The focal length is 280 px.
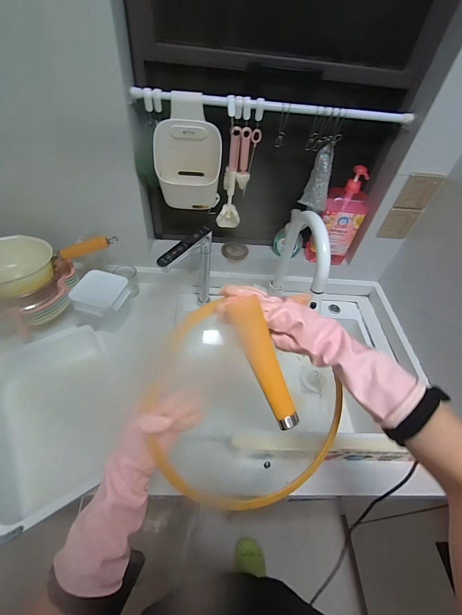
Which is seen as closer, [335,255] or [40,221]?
[335,255]

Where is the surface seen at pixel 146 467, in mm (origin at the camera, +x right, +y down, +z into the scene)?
(-112, 212, 373)

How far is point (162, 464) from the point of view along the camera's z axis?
390 millimetres

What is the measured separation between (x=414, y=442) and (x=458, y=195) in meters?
0.90

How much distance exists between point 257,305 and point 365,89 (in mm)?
614

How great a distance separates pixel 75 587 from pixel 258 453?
0.36 m

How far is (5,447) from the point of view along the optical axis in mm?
605

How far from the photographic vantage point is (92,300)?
0.70 m

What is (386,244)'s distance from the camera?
1.12m

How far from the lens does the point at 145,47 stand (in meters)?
0.56

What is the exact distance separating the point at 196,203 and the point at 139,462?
611 mm

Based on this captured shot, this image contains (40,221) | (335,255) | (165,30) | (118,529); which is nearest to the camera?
(118,529)

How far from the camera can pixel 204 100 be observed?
59.6 centimetres

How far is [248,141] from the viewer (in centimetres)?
65.6

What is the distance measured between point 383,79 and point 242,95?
0.996 feet

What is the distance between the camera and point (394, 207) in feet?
2.46

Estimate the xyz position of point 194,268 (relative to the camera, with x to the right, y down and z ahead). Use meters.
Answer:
(-0.116, -0.123, 0.894)

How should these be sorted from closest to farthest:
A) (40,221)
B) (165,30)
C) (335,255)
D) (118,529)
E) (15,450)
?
(118,529), (165,30), (15,450), (335,255), (40,221)

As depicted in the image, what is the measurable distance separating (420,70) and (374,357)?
0.65 meters

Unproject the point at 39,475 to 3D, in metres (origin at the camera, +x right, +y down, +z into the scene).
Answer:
(-0.441, 0.388, 0.648)

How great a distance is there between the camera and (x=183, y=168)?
73.7cm

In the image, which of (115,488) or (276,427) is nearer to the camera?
(115,488)

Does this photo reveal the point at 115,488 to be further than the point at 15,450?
No
